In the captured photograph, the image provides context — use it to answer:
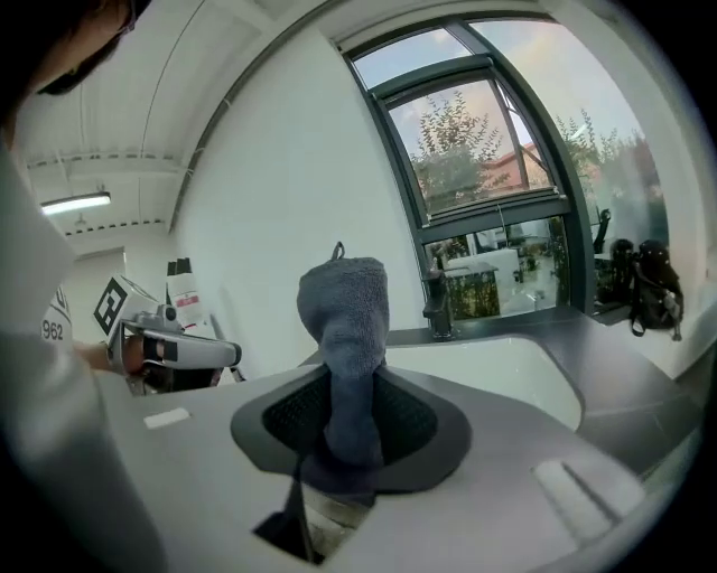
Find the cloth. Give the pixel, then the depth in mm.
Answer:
(345, 335), 90 mm

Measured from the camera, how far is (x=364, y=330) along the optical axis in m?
0.09

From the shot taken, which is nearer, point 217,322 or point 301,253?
point 301,253

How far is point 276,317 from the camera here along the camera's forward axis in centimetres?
93.6

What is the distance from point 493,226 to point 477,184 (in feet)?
0.74

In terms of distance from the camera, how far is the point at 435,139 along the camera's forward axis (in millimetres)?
651

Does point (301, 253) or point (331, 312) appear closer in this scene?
point (331, 312)

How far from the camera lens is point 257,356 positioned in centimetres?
119.2

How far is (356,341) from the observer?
0.291 feet

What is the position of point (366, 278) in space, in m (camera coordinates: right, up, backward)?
(0.007, 0.003, -0.097)

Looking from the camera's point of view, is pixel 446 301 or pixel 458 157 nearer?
pixel 446 301

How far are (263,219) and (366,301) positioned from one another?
3.191 ft

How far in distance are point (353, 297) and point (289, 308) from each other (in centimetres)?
85.0

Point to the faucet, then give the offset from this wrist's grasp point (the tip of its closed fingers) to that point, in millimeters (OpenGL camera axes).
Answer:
[438,297], offset (225, 16, -303)

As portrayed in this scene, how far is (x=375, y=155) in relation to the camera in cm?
53.5

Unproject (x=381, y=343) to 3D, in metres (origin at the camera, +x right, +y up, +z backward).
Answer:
(0.016, -0.035, -0.094)

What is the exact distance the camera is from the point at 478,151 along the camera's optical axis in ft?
1.90

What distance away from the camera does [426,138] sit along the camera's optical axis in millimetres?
668

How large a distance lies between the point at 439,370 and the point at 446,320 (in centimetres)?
14.4
